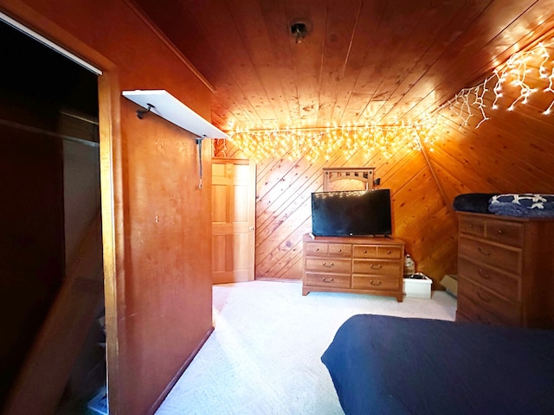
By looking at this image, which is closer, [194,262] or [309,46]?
[309,46]

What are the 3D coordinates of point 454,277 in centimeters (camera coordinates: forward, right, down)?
(312, 257, 102)

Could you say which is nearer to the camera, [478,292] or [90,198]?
[90,198]

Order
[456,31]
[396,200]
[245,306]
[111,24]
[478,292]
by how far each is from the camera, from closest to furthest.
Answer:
[111,24]
[456,31]
[478,292]
[245,306]
[396,200]

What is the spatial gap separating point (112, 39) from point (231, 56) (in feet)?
2.54

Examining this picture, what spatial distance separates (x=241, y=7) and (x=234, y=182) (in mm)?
2492

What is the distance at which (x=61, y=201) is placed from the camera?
1450mm

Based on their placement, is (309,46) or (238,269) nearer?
(309,46)

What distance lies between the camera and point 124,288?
1146mm

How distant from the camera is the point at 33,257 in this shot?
52.6 inches

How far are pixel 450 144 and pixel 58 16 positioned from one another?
3275 millimetres

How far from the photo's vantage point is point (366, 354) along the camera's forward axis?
1.05 m

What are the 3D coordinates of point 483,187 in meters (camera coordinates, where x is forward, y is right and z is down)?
(2.35, 2.25, -0.22)

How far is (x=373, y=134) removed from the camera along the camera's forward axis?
3293mm

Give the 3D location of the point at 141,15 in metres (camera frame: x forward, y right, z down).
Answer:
(1.19, -0.75, -1.06)

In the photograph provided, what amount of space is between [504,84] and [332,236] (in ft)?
7.48

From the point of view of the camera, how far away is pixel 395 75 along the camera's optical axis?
72.4 inches

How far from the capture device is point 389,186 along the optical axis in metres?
3.32

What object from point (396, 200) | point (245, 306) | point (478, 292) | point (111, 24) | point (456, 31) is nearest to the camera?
point (111, 24)

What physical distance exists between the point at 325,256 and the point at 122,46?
285 centimetres

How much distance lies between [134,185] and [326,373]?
1950 millimetres

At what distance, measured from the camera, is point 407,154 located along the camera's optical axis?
3.24m

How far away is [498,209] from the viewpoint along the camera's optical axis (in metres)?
1.73
